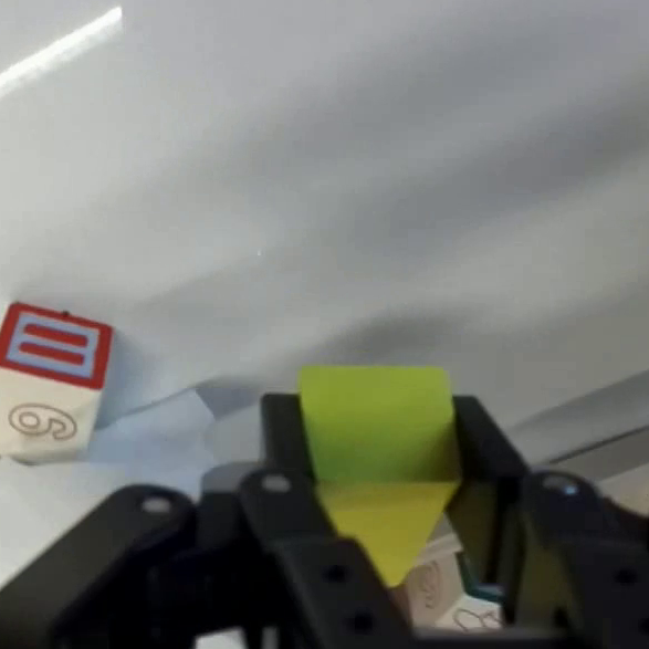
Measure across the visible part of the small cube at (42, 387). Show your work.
True size ≈ 4.1 cm
Opposite edges: (26, 461), (59, 312)
Size in pixels = √((59 - 26)² + (461 - 312)²) = 153 px
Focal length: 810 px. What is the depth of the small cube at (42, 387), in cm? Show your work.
Depth = focal length × true size / size in pixels = 810 × 4.1 / 153 = 21.7 cm
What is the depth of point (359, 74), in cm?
18.5
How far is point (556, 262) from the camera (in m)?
0.216
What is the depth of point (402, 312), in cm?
22.5
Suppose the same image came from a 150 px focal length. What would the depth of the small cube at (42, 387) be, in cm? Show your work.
Depth = focal length × true size / size in pixels = 150 × 4.1 / 153 = 4.0 cm
